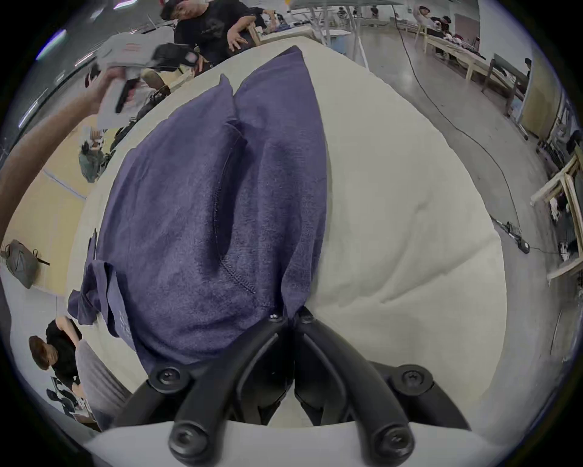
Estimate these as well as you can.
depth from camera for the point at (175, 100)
42.6 cm
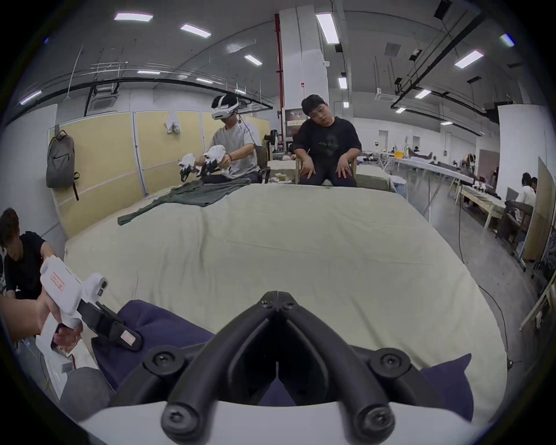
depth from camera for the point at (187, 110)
160.0 cm
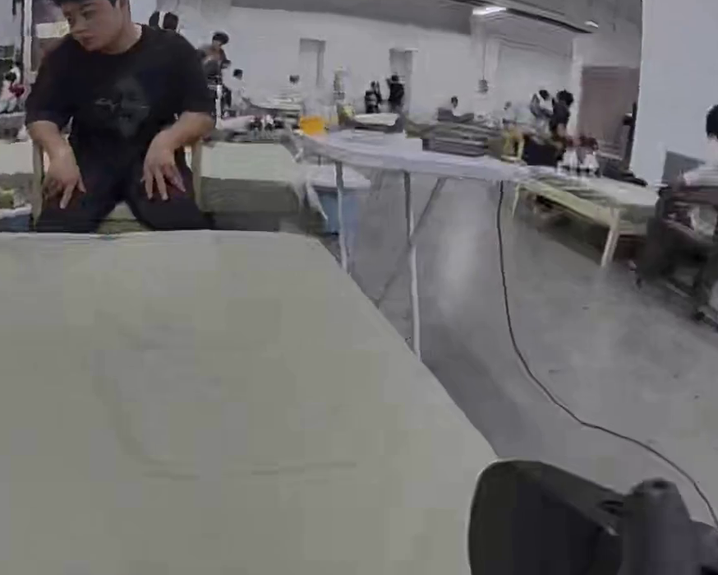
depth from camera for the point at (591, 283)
267.9 cm
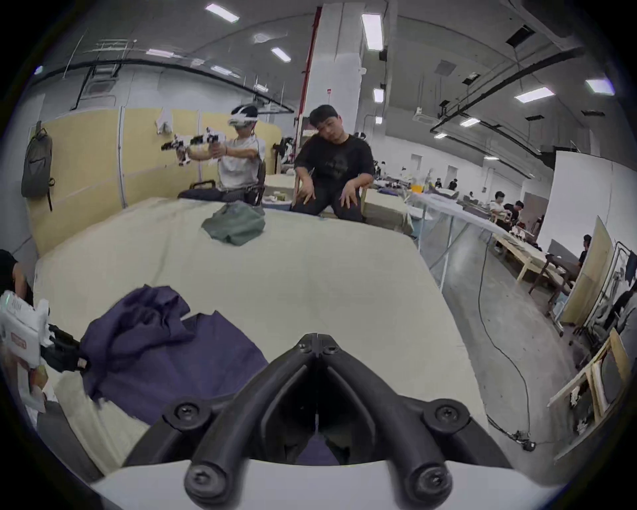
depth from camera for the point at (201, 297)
37.6 cm
